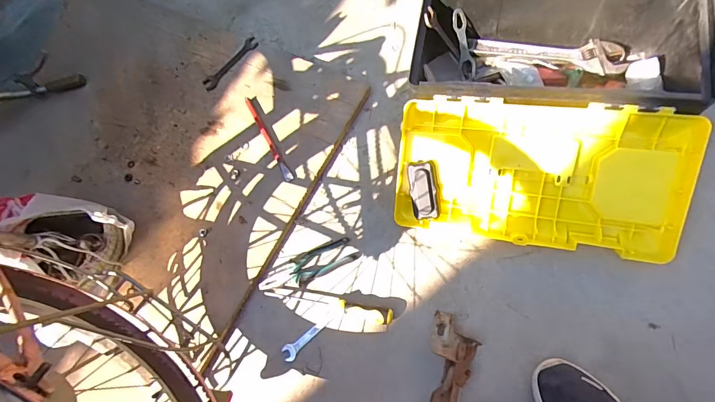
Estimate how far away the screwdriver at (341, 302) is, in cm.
68.2
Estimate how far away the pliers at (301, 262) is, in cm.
70.4
